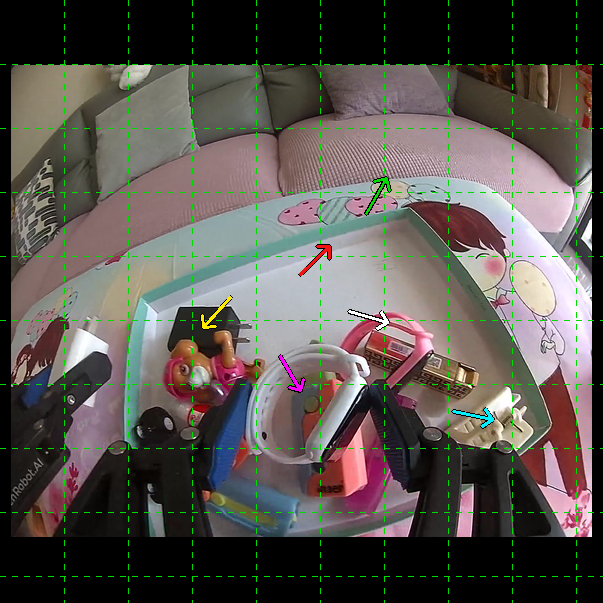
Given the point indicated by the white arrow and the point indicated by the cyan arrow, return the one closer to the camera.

Measured from the camera, the closer of the point indicated by the white arrow and the point indicated by the cyan arrow is the point indicated by the cyan arrow.

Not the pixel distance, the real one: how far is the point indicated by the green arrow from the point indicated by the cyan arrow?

Between the point indicated by the green arrow and the point indicated by the cyan arrow, the distance is 38.7 centimetres.

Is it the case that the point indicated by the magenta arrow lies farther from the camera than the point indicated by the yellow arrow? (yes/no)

No

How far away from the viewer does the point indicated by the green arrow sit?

The camera's distance to the point indicated by the green arrow comes out to 37.7 centimetres.

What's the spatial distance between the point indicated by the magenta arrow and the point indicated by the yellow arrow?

Straight-line distance, the point indicated by the magenta arrow to the point indicated by the yellow arrow: 9.2 centimetres.

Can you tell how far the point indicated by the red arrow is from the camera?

The point indicated by the red arrow appears at a camera distance of 24.7 centimetres.

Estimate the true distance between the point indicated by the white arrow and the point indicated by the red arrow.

As the crow flies, the point indicated by the white arrow to the point indicated by the red arrow is 11.8 centimetres.

